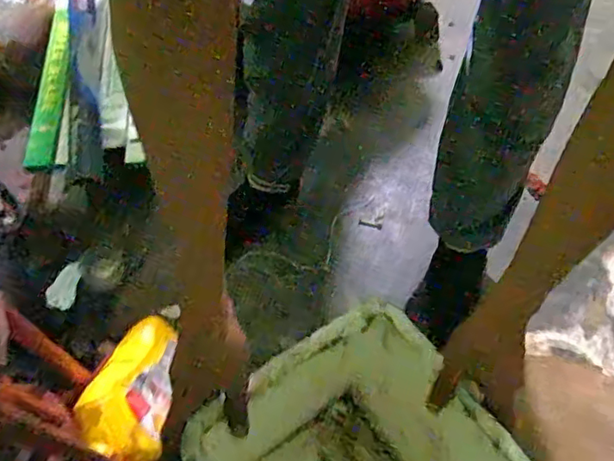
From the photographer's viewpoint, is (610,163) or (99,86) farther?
(99,86)

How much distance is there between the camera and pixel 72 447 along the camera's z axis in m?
0.582

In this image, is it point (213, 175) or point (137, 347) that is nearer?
point (137, 347)

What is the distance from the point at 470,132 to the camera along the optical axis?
632 millimetres

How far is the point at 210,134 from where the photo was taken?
920mm

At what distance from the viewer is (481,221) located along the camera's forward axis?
666 millimetres

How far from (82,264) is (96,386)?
0.986ft

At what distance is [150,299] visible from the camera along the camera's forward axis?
0.872 meters

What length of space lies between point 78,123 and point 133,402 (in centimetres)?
46.1

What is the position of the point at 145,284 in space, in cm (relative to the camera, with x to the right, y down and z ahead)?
(-25.3, 8.4, 87.9)

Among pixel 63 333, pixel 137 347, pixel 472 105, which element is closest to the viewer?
pixel 472 105

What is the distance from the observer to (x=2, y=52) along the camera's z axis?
109.4 cm

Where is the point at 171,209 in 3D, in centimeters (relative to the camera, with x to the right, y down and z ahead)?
(-21.9, -3.4, 90.9)

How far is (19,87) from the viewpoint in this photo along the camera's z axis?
43.96 inches

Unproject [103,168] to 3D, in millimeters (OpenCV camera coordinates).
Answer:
(-317, -97, 869)

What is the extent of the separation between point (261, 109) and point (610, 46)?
0.552 metres

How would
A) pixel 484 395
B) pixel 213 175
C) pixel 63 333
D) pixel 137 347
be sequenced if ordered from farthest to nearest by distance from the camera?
pixel 213 175 > pixel 63 333 > pixel 137 347 > pixel 484 395

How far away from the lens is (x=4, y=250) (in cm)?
90.8

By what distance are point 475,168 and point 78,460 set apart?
0.528 metres

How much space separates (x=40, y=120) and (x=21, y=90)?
0.999 ft

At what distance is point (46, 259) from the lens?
0.878 meters

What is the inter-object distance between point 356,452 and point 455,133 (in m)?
0.416

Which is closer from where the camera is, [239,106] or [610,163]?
[610,163]
